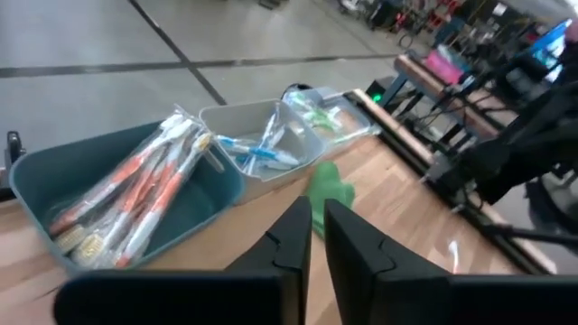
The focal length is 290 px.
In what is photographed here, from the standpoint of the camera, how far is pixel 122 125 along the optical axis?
1.525m

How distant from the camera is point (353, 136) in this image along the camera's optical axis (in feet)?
2.051

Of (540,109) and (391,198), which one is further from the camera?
(391,198)

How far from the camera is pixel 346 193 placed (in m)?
0.542

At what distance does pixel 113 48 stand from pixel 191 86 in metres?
0.546

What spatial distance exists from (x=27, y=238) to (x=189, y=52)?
7.619 ft

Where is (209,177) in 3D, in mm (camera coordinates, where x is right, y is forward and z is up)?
(-113, 406, -17)

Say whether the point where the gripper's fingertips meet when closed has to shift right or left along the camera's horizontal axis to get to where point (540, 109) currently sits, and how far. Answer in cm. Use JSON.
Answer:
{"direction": "right", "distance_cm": 28.8}

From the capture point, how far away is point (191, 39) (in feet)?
8.176

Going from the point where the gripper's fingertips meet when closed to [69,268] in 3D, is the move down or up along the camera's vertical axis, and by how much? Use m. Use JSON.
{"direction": "down", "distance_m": 0.066}

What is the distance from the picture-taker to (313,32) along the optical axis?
4222mm

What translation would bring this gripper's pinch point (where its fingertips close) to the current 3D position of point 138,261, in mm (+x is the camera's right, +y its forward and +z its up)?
(-161, 179, -77)

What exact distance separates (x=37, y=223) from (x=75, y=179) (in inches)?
3.21

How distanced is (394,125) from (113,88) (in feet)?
5.178

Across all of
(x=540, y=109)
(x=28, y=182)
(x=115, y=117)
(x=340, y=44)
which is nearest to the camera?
(x=28, y=182)

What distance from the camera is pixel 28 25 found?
170.0 centimetres

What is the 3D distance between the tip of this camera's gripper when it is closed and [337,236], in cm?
2.7

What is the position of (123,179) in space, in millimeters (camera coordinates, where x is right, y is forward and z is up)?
(-187, 324, -16)

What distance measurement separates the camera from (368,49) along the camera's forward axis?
16.128 ft

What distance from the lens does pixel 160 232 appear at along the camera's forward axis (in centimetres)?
35.6

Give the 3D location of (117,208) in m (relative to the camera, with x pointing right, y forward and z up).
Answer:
(-0.184, 0.309, -0.047)

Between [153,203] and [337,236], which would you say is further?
[153,203]

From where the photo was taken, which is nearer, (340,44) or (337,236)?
(337,236)

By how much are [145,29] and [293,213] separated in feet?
8.791

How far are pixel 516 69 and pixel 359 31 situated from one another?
545.1 cm

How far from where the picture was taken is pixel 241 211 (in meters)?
0.440

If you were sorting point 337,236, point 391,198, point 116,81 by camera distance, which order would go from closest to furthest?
point 337,236 < point 391,198 < point 116,81
